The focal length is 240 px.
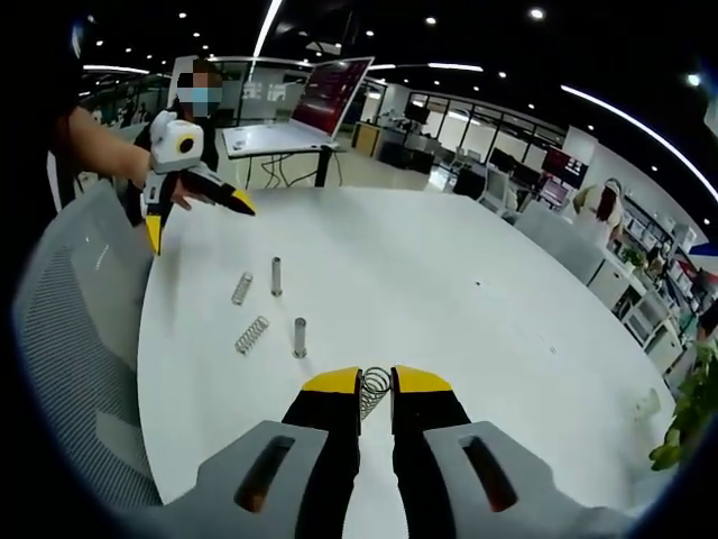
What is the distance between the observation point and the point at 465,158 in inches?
192.33

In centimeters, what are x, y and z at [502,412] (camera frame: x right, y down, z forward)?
(17.2, 18.9, 22.9)

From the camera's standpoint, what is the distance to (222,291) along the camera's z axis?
28.8cm

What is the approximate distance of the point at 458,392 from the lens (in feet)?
0.822

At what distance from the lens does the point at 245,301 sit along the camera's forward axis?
0.287 meters

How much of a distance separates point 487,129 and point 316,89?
19.210 ft

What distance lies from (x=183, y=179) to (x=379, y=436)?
1.345 feet

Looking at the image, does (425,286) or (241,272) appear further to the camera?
(425,286)

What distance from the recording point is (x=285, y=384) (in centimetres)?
21.6

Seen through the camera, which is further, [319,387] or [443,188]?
[443,188]

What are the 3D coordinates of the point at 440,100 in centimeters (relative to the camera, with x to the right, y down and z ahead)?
(187.6, -434.1, 497.1)

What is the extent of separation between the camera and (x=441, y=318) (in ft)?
1.161

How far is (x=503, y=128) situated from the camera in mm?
4422

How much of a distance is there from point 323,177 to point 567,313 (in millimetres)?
853

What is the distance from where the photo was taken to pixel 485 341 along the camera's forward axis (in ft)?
1.082

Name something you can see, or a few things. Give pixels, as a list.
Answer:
- spring [376,387]

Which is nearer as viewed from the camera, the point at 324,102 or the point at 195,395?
the point at 195,395

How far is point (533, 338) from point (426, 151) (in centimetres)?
558.1
